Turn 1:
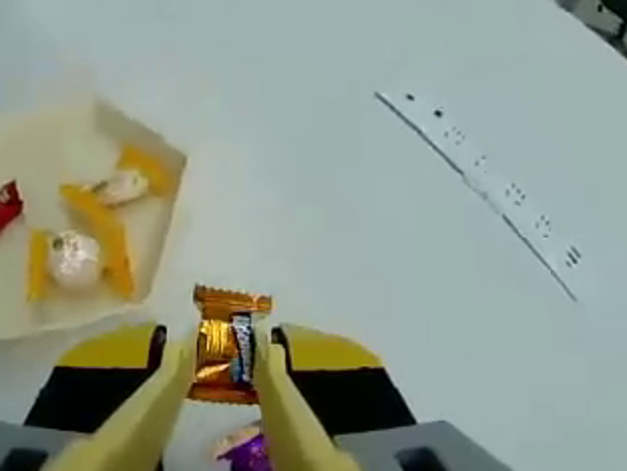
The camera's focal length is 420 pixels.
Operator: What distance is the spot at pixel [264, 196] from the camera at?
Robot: About 327 mm
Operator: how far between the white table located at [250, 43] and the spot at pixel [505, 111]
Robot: About 305 mm
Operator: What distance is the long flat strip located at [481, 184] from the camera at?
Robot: About 376 mm
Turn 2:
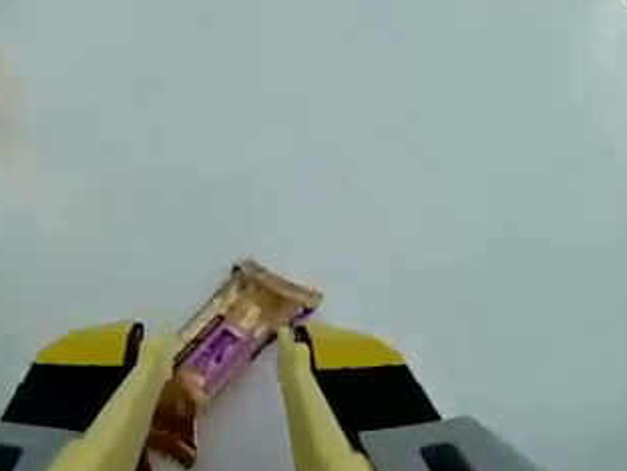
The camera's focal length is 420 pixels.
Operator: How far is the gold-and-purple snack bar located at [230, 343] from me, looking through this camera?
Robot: About 152 mm
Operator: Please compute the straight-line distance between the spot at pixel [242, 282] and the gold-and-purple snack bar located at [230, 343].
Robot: About 28 mm
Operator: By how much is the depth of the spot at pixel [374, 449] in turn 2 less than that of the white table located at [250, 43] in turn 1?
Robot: 359 mm
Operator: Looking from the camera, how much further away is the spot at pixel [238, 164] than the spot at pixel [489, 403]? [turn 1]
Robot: About 66 mm
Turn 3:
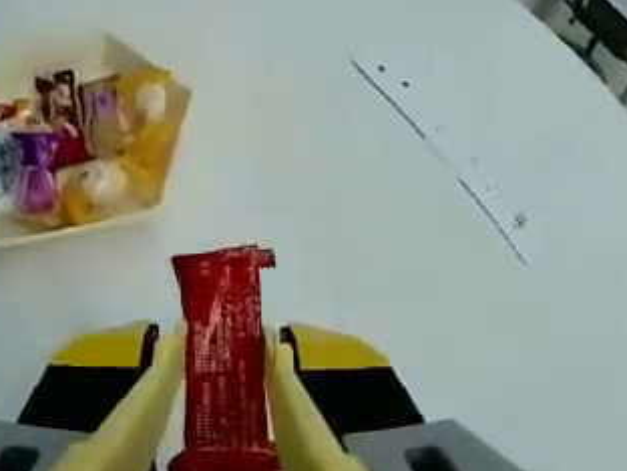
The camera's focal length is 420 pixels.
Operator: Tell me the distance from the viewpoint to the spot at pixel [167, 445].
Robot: About 234 mm
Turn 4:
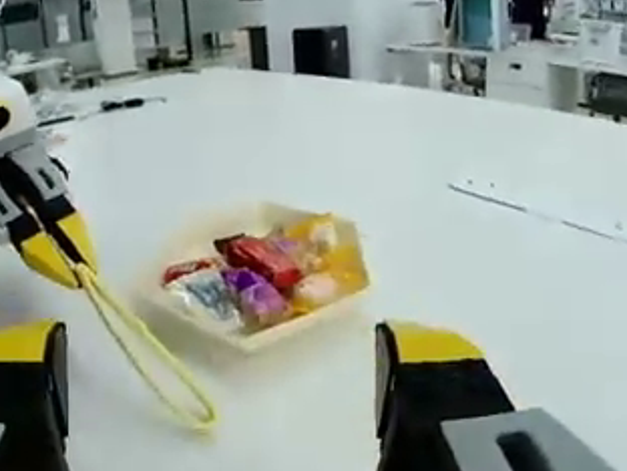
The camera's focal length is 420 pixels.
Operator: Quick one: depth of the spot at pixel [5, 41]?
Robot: About 4505 mm
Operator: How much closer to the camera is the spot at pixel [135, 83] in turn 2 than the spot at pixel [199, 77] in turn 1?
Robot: 143 mm
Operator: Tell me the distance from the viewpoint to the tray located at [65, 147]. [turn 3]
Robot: About 273 mm
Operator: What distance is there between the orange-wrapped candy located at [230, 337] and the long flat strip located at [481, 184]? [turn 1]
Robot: About 317 mm
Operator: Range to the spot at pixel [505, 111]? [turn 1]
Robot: About 444 mm
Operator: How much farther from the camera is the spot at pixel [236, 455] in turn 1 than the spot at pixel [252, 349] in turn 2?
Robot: 60 mm
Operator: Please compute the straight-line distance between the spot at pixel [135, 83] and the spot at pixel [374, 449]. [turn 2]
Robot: About 253 mm
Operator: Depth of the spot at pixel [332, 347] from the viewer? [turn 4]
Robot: About 326 mm
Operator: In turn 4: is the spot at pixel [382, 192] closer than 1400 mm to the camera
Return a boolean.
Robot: True
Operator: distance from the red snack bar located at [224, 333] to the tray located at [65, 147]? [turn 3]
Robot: About 230 mm
